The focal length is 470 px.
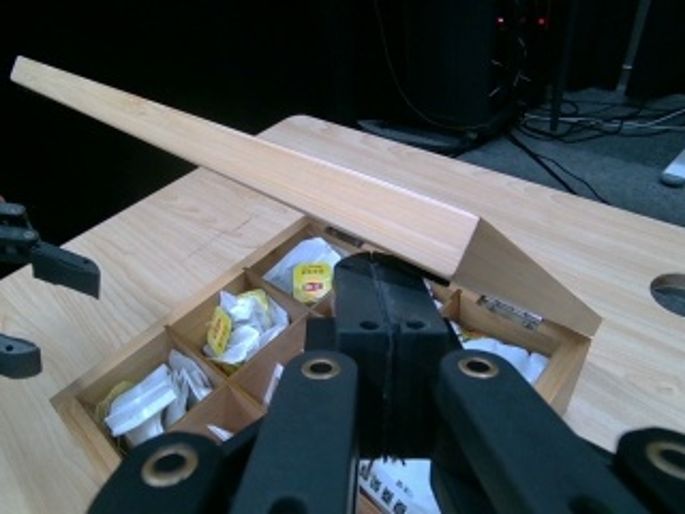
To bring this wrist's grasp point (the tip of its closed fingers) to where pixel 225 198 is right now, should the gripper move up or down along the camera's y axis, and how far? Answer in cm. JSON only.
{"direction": "up", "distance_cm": 7.8}

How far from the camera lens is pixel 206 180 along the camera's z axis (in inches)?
23.66

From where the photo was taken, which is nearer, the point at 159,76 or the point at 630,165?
the point at 159,76

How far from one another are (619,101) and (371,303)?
233.1 cm

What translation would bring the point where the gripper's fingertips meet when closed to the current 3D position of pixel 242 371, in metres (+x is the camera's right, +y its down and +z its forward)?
(-0.066, 0.062, 0.164)

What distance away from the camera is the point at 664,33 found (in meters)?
1.839

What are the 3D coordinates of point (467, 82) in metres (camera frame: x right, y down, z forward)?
(0.446, -0.623, 1.665)

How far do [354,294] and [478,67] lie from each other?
5.669ft

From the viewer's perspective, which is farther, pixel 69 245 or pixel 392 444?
pixel 69 245

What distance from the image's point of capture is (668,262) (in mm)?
399

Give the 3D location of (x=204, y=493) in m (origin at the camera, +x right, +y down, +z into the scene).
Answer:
(-0.015, 0.025, 0.050)

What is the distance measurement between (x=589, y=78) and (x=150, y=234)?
2240 mm

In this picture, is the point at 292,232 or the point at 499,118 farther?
the point at 499,118

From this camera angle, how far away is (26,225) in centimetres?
27.0

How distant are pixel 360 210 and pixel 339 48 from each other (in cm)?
163.0

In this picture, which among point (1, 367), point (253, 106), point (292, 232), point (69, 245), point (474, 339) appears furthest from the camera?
point (253, 106)

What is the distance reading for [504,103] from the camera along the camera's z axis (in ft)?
6.044

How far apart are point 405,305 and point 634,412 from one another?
295 millimetres

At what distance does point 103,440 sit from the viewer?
0.252 m

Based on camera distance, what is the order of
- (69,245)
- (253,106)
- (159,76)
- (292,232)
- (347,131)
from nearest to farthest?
(292,232)
(69,245)
(347,131)
(159,76)
(253,106)

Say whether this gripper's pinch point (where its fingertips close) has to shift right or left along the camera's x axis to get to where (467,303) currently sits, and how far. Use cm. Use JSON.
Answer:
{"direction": "right", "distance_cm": 7.3}

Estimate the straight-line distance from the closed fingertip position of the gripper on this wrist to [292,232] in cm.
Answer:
26.4

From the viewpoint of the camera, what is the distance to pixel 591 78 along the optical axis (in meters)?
2.130

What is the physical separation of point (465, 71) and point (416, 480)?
1.658 metres

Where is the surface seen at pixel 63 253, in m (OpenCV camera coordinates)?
(-0.157, -0.002, 0.258)

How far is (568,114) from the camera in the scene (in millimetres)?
1959

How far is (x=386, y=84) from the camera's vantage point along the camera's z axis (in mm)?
1796
